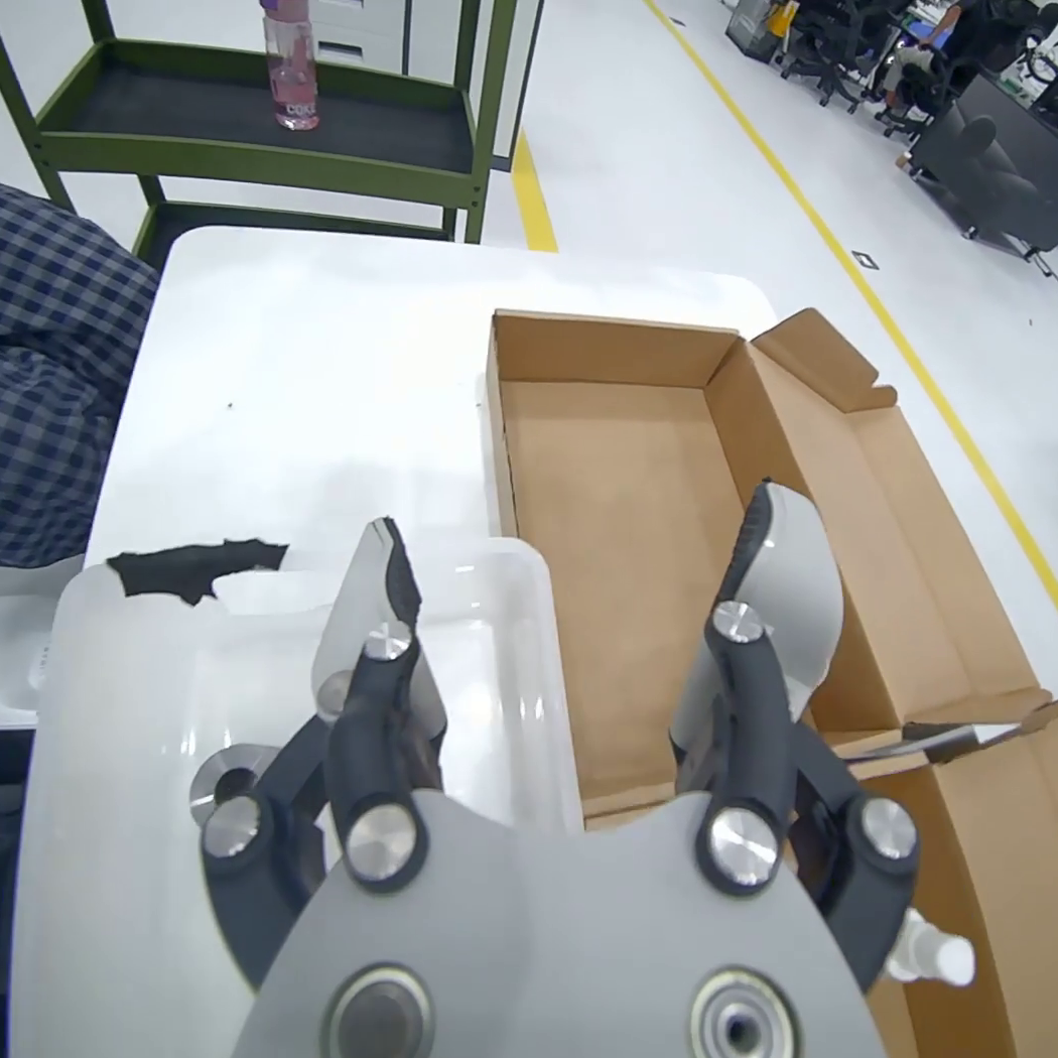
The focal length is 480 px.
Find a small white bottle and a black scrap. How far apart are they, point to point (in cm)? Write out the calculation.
Small white bottle: at (928, 956), depth: about 15.9 cm
Black scrap: at (200, 570), depth: about 19.9 cm
Gap in the image plane: about 32.1 cm
Depth gap = 19.9 - 15.9 = 4.0 cm
Total distance = sqrt(gap in the image plane^2 + depth gap^2) = sqrt(32.1^2 + 4.0^2) = 32.3 cm
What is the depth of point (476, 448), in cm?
37.0
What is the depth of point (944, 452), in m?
1.557
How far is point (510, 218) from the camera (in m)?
1.483
